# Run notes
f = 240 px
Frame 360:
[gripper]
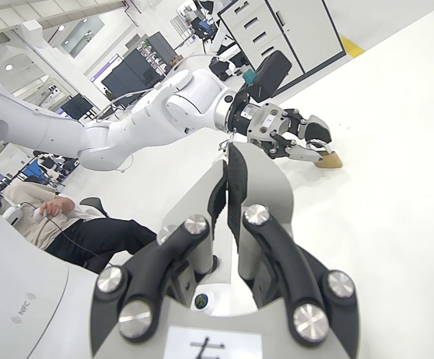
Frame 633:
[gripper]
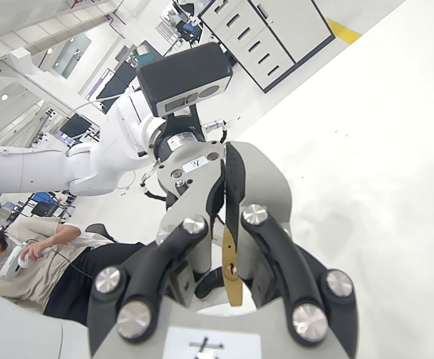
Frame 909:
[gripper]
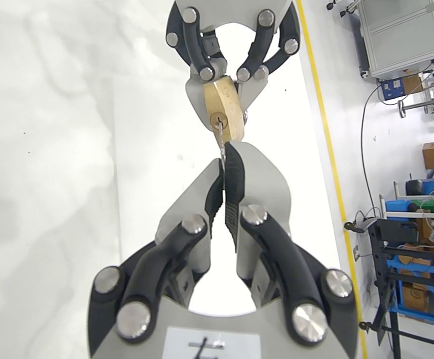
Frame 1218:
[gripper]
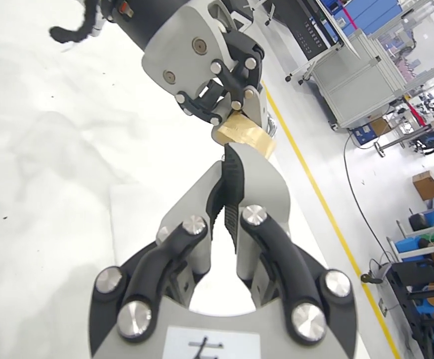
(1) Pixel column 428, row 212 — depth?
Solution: Pixel column 428, row 212 sits about 3.61 m away.
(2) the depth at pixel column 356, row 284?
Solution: It's 1.90 m away.
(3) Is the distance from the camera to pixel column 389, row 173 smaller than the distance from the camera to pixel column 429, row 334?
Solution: no
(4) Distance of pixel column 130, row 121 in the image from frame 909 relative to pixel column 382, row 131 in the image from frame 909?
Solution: Close to 3.57 m.
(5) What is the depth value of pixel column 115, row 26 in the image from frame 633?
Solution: Its depth is about 5.74 m.
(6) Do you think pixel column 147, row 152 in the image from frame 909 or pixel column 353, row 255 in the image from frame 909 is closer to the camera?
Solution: pixel column 147, row 152 in the image from frame 909
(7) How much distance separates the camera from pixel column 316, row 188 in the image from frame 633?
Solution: Depth: 0.36 m.
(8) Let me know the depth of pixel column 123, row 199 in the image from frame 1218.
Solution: The camera is 0.31 m from pixel column 123, row 199 in the image from frame 1218.
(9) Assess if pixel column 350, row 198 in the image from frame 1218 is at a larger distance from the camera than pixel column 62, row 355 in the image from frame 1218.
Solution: yes
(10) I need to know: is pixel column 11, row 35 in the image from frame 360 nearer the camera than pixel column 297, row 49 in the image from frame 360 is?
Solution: no
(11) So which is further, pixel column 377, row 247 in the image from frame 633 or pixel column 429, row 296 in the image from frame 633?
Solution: Pixel column 377, row 247 in the image from frame 633.
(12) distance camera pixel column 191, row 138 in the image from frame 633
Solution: Approximately 0.25 m.
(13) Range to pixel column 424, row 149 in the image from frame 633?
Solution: Approximately 0.27 m.
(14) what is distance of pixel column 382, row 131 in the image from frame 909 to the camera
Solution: It's 2.97 m away.
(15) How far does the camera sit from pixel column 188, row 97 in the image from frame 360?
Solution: The depth is 0.40 m.
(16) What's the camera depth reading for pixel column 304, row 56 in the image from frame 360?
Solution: Maybe 1.97 m.
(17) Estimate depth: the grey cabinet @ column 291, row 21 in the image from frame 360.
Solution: About 1.77 m.
